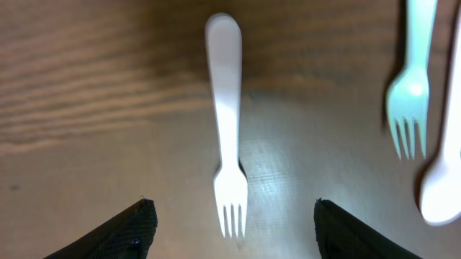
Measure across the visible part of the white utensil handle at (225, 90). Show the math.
True size: about 2.0 cm
Edges: (212, 90), (240, 90)
Apparent size = 240 - 212 = 28 px
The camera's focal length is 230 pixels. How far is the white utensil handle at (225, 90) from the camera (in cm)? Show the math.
Depth = focal length * true size / apparent size = 230 * 2.0 / 28 = 16.4 cm
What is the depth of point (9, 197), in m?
0.211
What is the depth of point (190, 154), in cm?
18.4
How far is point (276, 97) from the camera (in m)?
0.167
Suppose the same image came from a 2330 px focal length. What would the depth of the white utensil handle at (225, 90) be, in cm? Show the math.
Depth = focal length * true size / apparent size = 2330 * 2.0 / 28 = 166.4 cm
